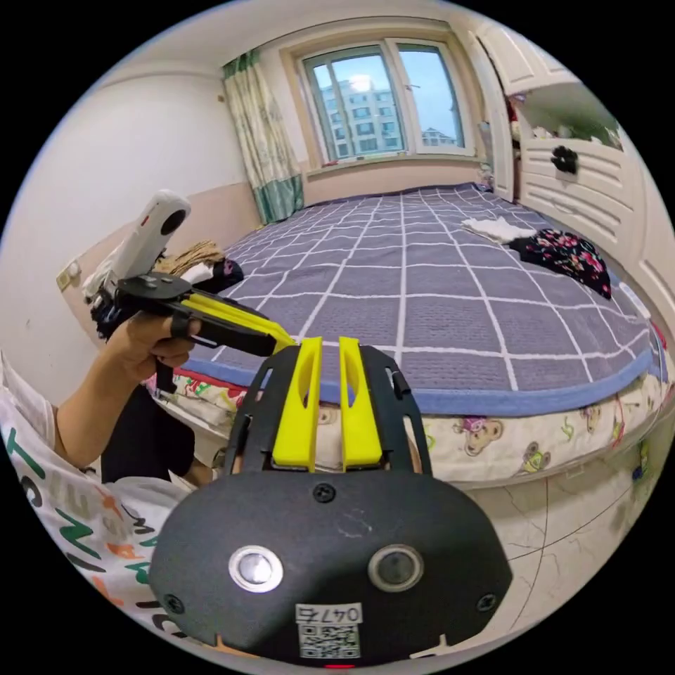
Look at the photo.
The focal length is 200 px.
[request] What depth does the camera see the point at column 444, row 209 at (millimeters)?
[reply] Somewhere near 1080 millimeters.
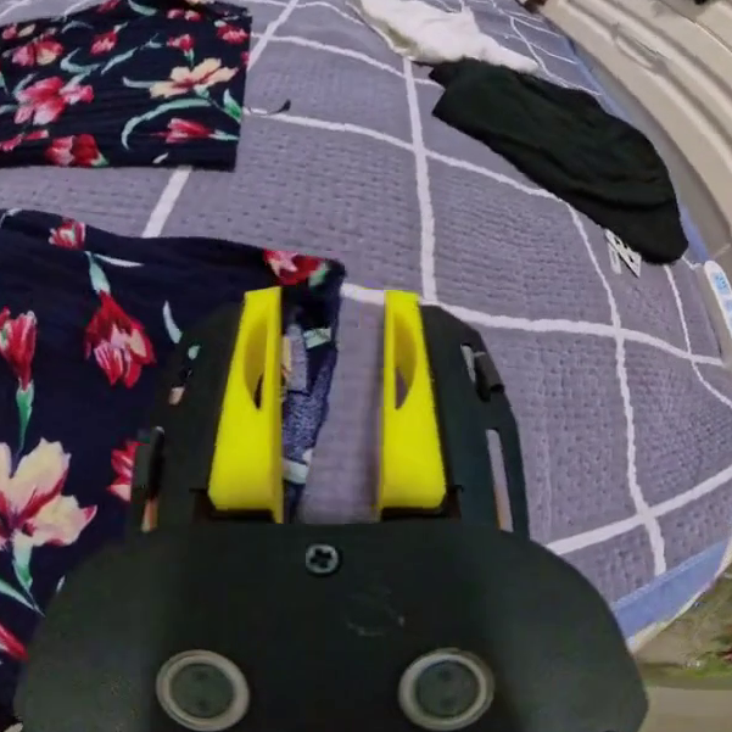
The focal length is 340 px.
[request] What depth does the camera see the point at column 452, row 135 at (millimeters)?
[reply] Somewhere near 327 millimeters.
